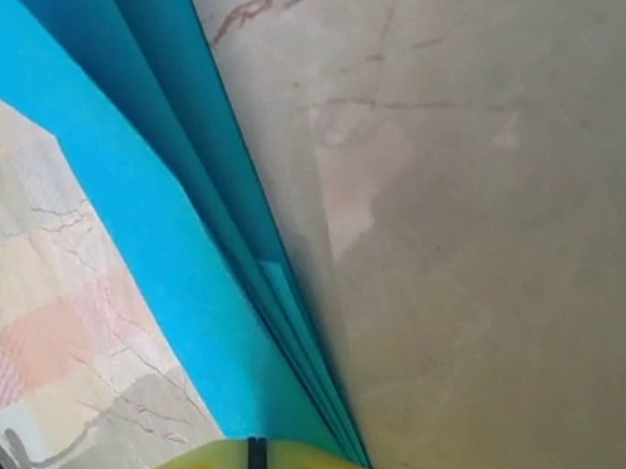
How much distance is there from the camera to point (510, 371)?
5.8cm

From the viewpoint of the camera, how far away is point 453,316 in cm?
6.0

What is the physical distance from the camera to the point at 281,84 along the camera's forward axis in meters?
0.06

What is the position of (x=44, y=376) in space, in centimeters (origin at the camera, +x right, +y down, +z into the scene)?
(-8.4, 4.4, 21.8)

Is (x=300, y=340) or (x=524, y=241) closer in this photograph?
(x=524, y=241)

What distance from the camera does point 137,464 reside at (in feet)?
0.56

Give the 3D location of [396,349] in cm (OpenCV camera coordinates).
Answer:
(0.8, 1.1, 6.8)

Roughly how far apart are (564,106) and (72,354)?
0.16m

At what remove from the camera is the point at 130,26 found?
6.8 cm

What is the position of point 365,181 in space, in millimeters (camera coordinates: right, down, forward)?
(4, -5, 61)

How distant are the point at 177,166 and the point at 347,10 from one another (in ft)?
0.08

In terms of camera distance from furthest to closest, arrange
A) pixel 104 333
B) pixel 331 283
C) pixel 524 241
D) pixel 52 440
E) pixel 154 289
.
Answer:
pixel 52 440 → pixel 104 333 → pixel 154 289 → pixel 331 283 → pixel 524 241

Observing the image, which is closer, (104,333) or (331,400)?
(331,400)

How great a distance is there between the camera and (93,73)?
2.57 inches

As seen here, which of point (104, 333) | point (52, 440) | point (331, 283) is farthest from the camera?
point (52, 440)

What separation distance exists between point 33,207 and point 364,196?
0.10 metres

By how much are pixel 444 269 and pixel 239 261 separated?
2.4cm

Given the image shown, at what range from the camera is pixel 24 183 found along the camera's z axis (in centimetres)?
14.4

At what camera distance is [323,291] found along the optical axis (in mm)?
74

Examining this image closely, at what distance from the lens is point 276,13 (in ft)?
0.20

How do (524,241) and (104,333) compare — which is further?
(104,333)

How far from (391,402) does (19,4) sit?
0.05 m
